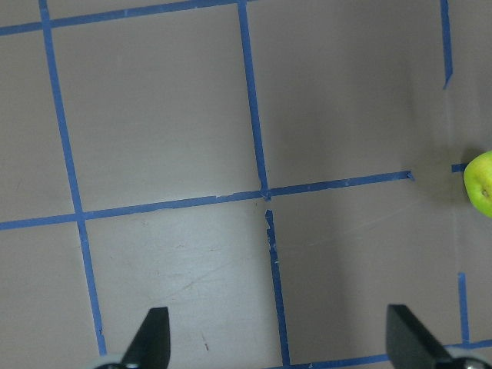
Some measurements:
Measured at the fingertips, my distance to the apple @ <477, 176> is 0.365 m.
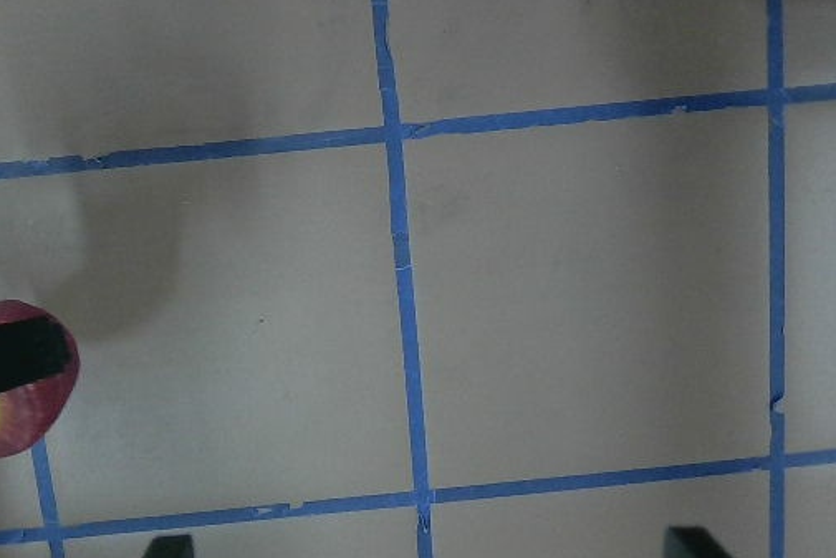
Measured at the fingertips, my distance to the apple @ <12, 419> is 0.277 m.
